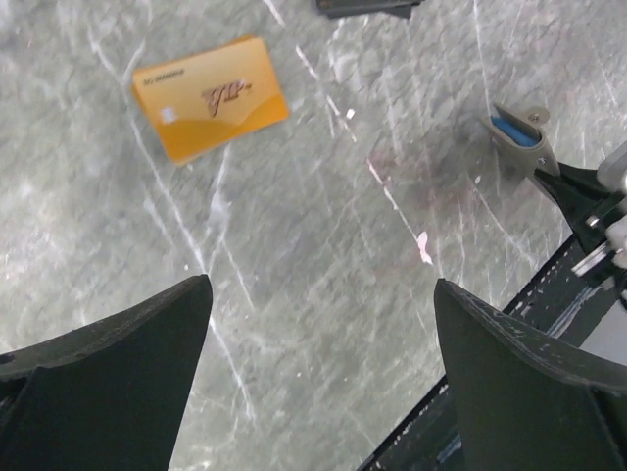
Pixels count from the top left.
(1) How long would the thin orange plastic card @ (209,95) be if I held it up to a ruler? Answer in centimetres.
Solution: 8.6 centimetres
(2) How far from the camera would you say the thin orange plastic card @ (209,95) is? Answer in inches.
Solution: 10.6 inches
